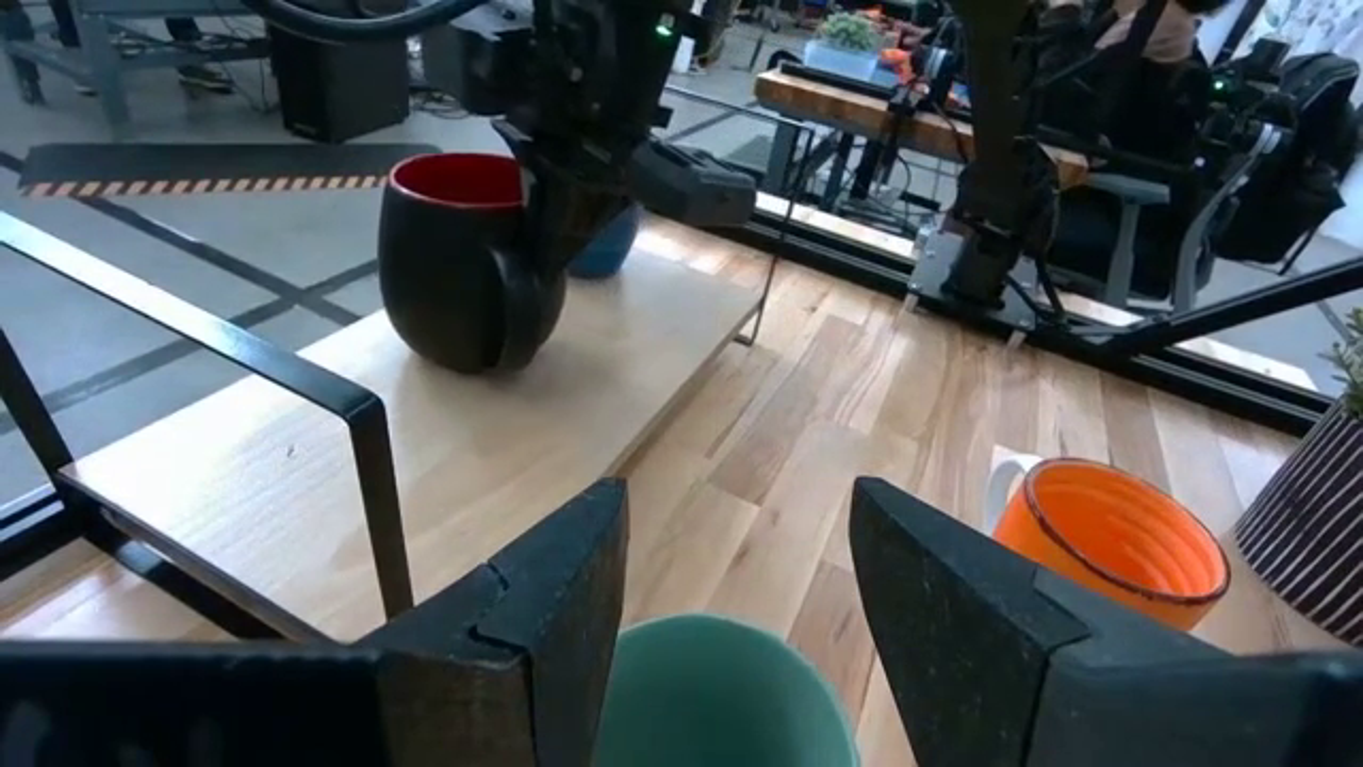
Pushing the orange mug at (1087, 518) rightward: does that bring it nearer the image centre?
no
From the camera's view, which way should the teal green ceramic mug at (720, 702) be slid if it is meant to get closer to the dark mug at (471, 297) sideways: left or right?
left
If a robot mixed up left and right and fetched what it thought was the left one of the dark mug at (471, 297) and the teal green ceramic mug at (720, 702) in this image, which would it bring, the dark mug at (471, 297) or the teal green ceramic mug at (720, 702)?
the teal green ceramic mug
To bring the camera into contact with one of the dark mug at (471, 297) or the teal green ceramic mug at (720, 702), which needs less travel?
the teal green ceramic mug
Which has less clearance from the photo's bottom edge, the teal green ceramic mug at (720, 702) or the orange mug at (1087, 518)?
the teal green ceramic mug
